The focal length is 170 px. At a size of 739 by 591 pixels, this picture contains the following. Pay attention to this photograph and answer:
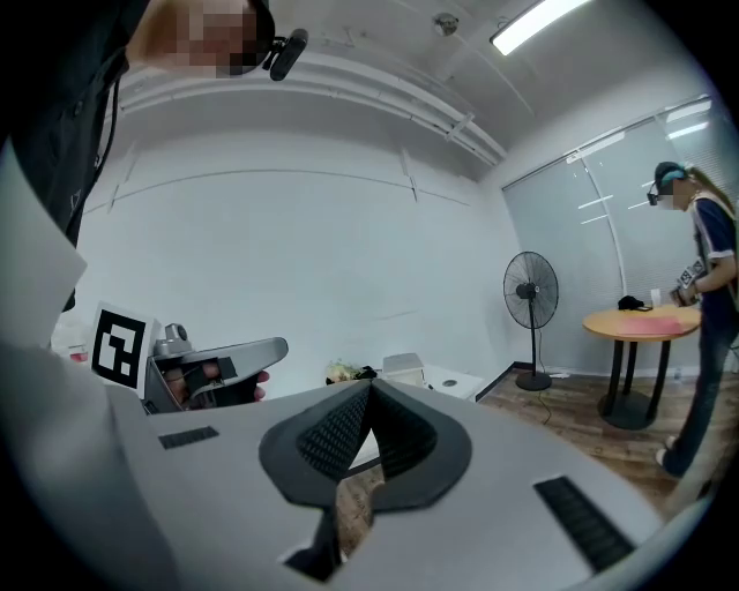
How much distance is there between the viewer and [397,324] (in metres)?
1.196

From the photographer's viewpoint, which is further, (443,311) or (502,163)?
(502,163)

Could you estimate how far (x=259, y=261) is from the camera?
0.880 m

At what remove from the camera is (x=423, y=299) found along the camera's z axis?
1321 millimetres

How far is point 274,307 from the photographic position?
0.887m

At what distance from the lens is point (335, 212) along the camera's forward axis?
3.651ft

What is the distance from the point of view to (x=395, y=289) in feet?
4.024

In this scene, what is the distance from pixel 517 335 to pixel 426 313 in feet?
5.346

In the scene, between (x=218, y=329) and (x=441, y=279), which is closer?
(x=218, y=329)

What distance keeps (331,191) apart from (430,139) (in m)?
1.850

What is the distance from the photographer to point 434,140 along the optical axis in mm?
1851

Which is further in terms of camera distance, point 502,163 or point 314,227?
point 502,163

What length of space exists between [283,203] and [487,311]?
2.120 metres

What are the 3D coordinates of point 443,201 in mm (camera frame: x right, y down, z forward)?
(768, -982, 1636)

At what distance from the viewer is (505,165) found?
1.627 m

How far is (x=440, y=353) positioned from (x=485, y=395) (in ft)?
3.159

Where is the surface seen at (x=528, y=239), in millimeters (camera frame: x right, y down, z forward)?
(1897, -663, 1633)
